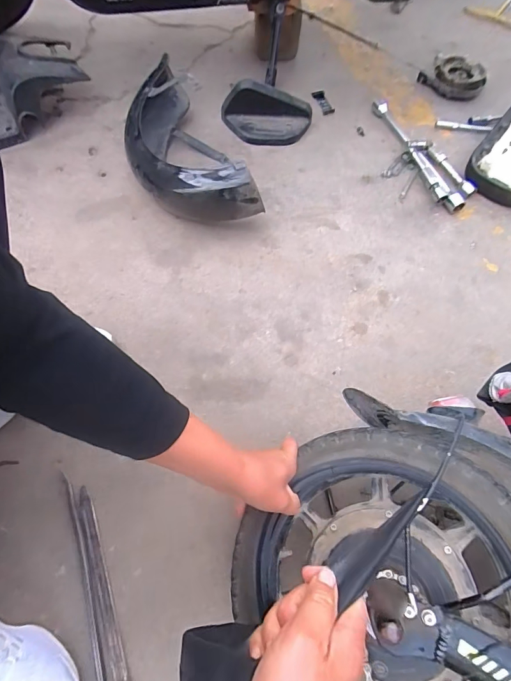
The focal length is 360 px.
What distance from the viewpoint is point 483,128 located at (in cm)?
83.0

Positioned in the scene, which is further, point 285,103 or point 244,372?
point 285,103

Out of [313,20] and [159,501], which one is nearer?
[159,501]

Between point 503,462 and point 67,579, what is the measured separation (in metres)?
0.577

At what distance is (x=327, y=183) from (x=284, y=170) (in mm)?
97

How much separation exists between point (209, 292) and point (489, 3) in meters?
1.263

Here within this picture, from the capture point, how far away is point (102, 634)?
0.463m

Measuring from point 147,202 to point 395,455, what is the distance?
0.636 m

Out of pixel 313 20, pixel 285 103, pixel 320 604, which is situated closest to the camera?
pixel 320 604

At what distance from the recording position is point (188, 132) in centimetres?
79.6

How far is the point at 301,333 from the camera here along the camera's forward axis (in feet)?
2.079

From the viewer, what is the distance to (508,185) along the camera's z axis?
0.721 metres

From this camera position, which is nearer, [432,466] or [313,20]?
[432,466]

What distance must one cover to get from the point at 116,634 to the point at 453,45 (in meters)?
1.457

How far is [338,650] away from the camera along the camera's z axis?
22.7cm

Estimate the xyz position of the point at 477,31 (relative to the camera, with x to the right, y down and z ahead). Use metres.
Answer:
(0.651, -0.906, 1.059)

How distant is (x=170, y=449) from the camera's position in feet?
1.075

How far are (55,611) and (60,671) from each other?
0.215 feet

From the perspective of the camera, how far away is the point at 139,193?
2.368 feet

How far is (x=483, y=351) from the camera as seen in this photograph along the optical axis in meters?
0.614

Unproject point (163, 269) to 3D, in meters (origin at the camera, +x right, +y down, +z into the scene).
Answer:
(-0.172, -0.131, 0.672)

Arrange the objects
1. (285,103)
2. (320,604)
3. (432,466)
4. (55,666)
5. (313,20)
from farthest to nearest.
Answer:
(313,20)
(285,103)
(55,666)
(432,466)
(320,604)

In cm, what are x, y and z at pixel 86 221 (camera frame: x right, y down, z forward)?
(-33.1, -23.2, 70.7)
